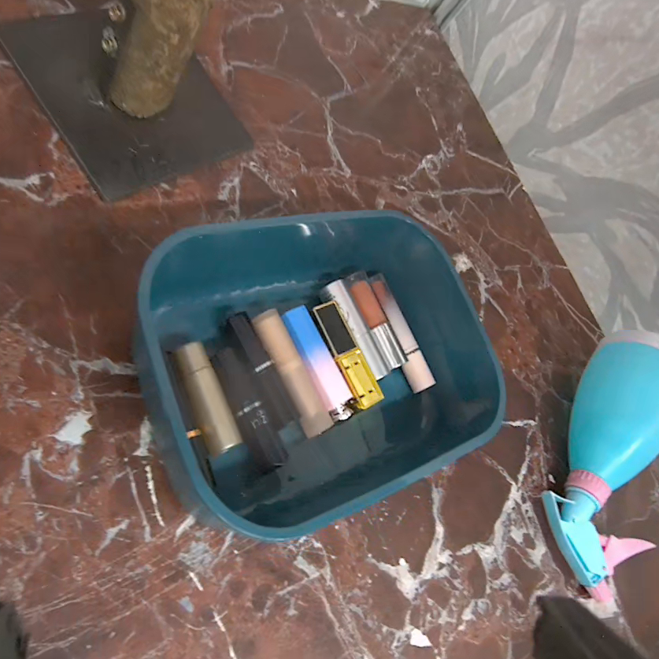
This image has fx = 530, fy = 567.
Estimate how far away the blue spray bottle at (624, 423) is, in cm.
42.9
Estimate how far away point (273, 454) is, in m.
0.321
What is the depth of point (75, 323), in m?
0.313
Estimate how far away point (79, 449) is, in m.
0.288
